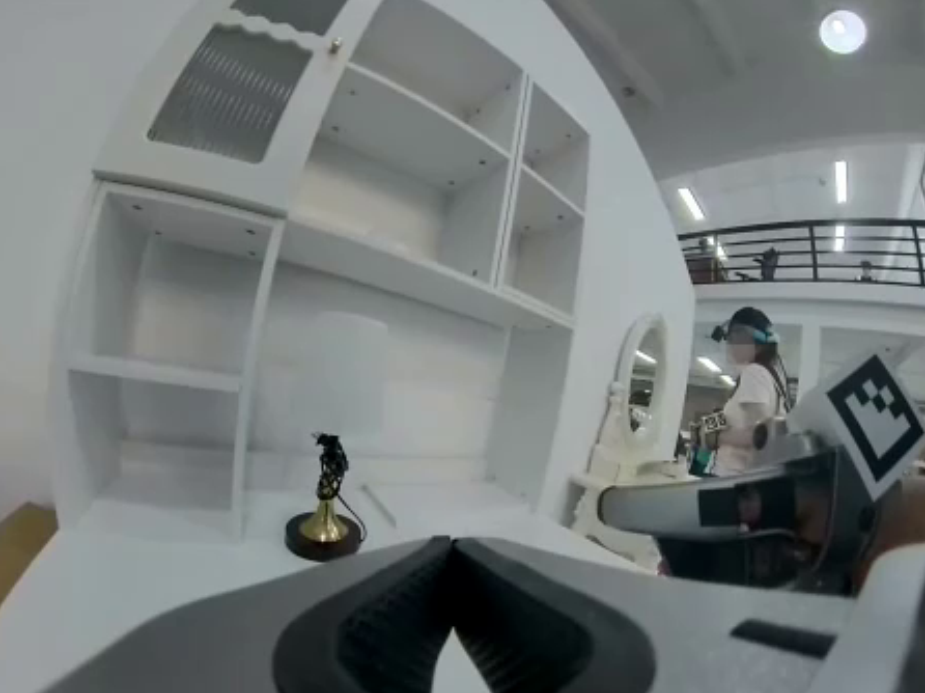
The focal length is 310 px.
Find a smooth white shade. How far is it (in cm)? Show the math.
Pixel: (345, 359)
Opposite edges: (337, 431), (347, 314)
Size in the image = √((347 - 337)² + (431 - 314)²) = 117 px
True size ≈ 16.8 cm
Depth = focal length · true size / size in the image = 310 · 16.8 / 117 = 44.5 cm
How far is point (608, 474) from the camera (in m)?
1.28
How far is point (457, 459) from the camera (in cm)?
91.6
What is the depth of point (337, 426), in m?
0.43
